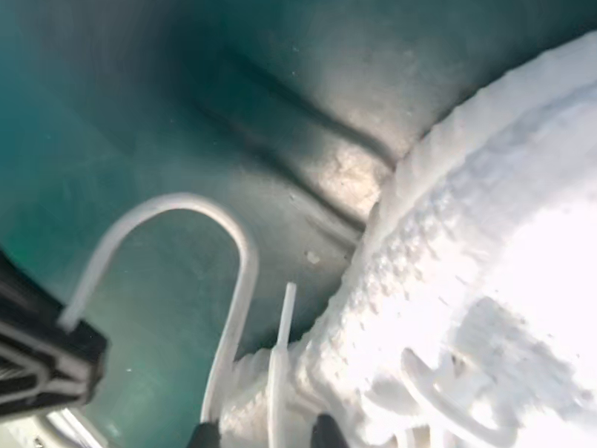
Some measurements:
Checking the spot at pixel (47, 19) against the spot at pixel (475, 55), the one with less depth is the spot at pixel (475, 55).
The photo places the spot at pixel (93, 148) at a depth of 22.4 cm.
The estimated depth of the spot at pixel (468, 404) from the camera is 12.7 cm.
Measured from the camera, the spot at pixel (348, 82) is 14.6 cm away.
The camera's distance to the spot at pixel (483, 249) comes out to 11.1 cm.
